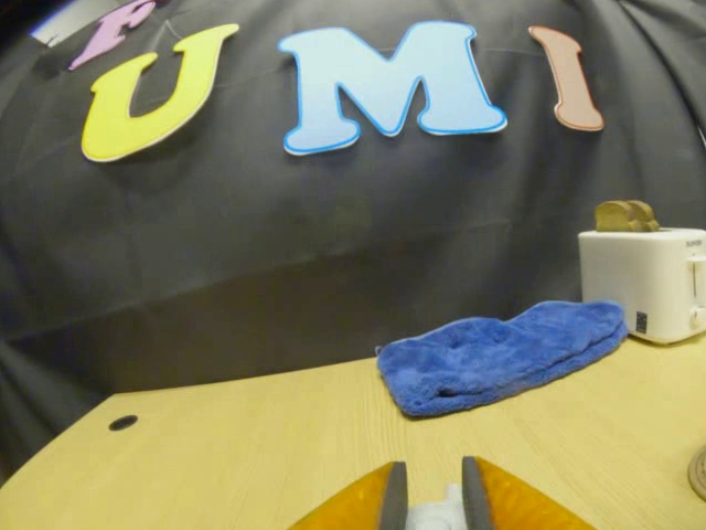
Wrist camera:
- rumpled blue towel pixel: (496, 353)
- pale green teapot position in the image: no pale green teapot in this image
- distance between the point at (446, 396) and the white toaster seen at (645, 282): 31cm
- depth reading for the pale wooden table seen at (248, 436): 36cm
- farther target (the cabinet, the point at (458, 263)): not in the image
- estimated 3D distance, the point at (356, 440) to the point at (306, 88): 61cm
